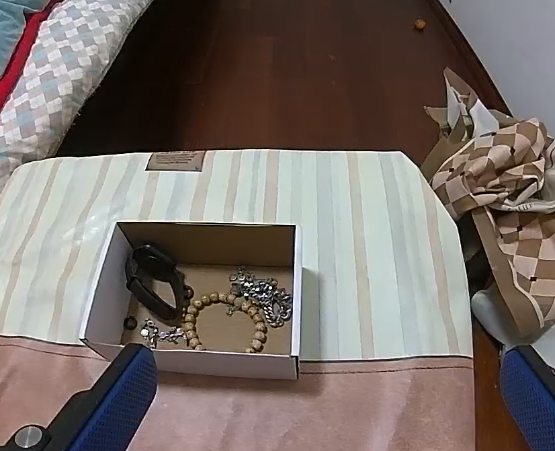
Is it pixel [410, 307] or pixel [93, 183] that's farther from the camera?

Pixel [93, 183].

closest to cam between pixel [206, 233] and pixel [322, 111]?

Pixel [206, 233].

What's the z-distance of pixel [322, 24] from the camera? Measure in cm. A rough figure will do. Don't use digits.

One hundred fifty-six centimetres.

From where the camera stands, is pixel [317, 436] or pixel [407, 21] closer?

Pixel [317, 436].

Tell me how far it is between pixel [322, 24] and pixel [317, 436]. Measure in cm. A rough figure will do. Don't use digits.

One hundred sixty-one centimetres.

